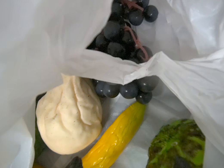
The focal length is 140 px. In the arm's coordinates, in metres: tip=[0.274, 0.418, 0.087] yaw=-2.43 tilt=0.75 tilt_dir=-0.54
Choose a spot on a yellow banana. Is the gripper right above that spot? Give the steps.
Yellow banana: at (114, 141)
Going straight down, the gripper lands at: (146, 143)
Gap right in the image ≈ -0.029 m
Gap up in the image ≈ 0.005 m
Image right, in the arm's axes = (cos(yaw), sin(yaw)) = (cos(-2.43), sin(-2.43)) = (-0.757, -0.653)
Image up, in the arm's axes = (-sin(yaw), cos(yaw)) = (0.653, -0.757)
Move = gap right × image right + gap up × image up = -0.029 × (-0.757, -0.653) + 0.005 × (0.653, -0.757) = (0.025, 0.015) m
Target = tip + move = (0.274, 0.418) + (0.025, 0.015) = (0.299, 0.433) m
Length of the move = √(0.025² + 0.015²) = 0.029 m
Lined up (within 0.02 m)? 0.029 ≥ 0.02, so no
